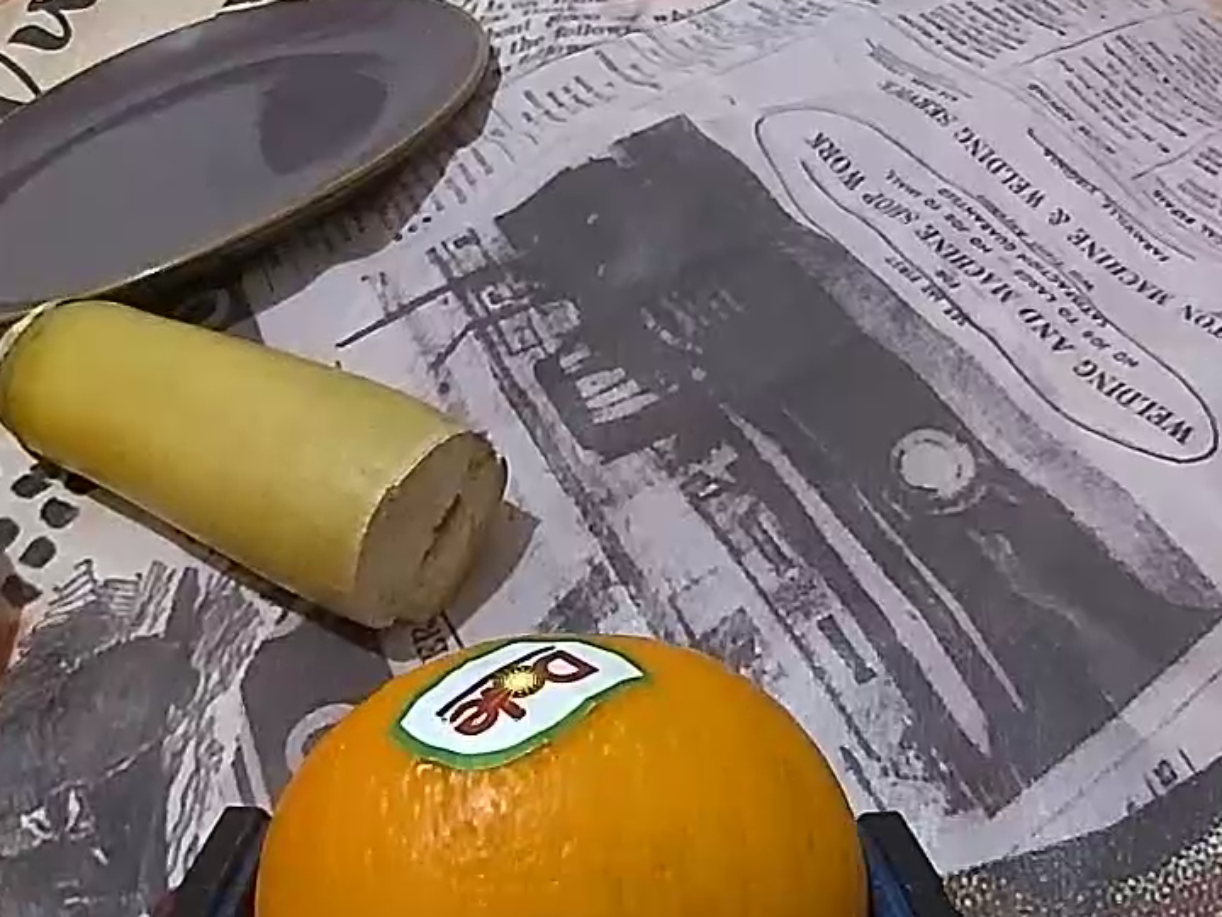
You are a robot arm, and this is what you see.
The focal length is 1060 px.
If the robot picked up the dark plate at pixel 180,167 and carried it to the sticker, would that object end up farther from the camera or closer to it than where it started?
closer
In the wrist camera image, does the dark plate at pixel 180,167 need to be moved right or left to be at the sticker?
right
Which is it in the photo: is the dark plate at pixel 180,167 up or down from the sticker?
up
